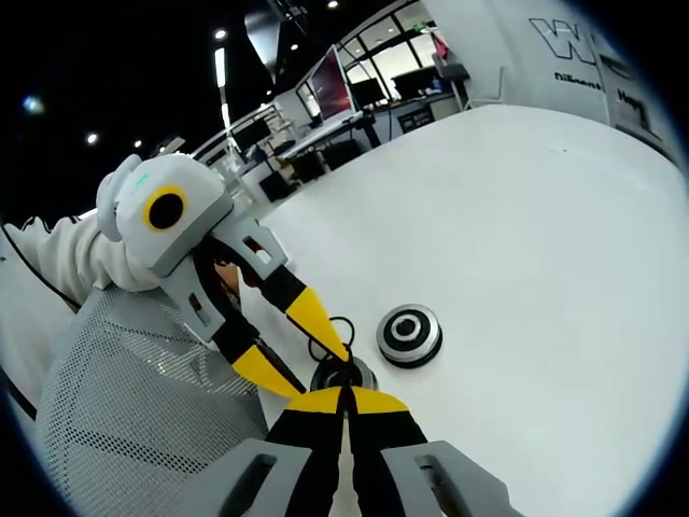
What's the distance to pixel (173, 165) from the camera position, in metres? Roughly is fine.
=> 0.09 m
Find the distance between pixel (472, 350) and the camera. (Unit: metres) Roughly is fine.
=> 0.13 m
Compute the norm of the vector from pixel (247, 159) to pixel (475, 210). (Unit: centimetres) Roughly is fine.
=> 354 cm
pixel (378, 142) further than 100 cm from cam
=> No
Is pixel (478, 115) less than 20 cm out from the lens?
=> No
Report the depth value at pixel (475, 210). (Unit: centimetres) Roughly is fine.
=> 22 cm
